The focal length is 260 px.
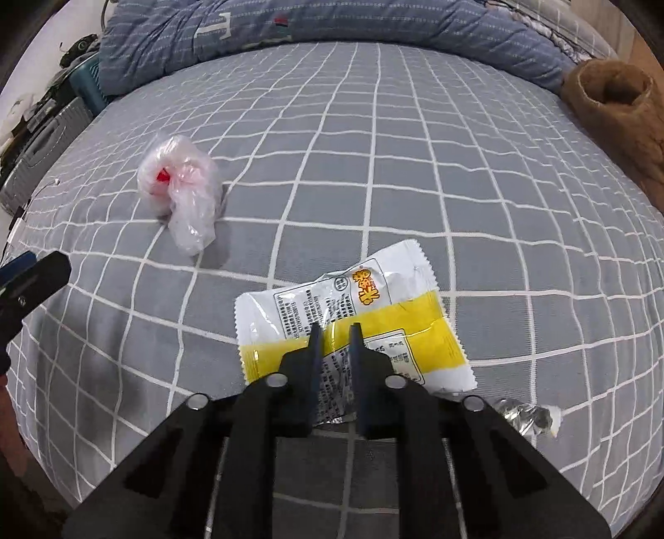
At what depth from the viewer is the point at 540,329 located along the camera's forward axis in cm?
10.8

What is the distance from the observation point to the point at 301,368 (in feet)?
0.274

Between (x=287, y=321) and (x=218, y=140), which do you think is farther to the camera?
(x=218, y=140)

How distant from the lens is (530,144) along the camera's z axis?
0.207 m

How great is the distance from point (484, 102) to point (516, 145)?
0.132m

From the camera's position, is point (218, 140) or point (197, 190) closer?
point (197, 190)

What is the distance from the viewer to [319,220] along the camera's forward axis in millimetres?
149

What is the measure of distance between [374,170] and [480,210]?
8.0cm

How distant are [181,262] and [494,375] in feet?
0.617

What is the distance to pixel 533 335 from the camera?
4.21 inches

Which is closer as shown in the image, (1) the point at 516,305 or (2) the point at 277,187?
(1) the point at 516,305

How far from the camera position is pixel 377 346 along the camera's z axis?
10.4cm

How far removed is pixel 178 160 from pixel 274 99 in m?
0.202

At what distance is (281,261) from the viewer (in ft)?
0.447

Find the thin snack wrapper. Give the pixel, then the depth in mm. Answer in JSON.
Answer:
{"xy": [373, 299], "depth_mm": 114}

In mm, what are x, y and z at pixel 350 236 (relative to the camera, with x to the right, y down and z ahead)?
(7, -19, 142)

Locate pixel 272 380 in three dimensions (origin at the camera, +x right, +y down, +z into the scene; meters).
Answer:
(-0.021, 0.035, 0.075)

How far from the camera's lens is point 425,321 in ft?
0.351
